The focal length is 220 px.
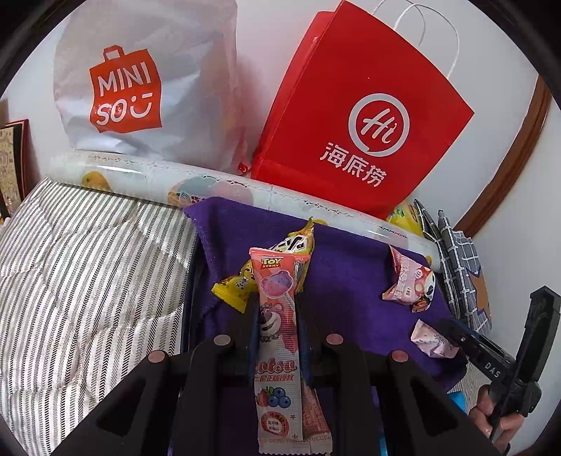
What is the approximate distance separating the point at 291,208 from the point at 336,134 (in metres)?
0.106

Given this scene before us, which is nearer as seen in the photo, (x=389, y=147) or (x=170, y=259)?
(x=170, y=259)

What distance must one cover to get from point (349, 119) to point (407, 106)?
0.080 m

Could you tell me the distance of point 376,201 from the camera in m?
0.288

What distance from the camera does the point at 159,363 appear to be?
0.058 meters

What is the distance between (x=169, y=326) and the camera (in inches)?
5.28

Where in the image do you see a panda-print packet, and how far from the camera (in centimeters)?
(410, 281), 22.2 centimeters

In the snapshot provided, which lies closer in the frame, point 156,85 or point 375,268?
point 156,85

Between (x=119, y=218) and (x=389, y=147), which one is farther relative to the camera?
(x=389, y=147)

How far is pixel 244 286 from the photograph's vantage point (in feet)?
0.479

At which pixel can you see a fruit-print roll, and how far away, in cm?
(217,182), 19.1 cm

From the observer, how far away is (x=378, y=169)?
25.1cm

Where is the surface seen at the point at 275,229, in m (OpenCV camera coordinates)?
(-0.001, -0.013, 0.206)

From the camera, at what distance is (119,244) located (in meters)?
0.155

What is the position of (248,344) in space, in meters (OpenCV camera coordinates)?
(-0.011, 0.038, 0.074)

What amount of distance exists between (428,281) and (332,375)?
8.86 inches

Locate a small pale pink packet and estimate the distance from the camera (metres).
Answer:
(435, 340), 0.189 metres

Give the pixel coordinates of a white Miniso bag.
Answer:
(140, 80)

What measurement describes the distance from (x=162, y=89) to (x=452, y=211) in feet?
2.342

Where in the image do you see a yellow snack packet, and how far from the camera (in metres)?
(235, 286), 0.148 metres

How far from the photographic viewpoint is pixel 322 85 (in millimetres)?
177

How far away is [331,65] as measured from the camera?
15.8 centimetres
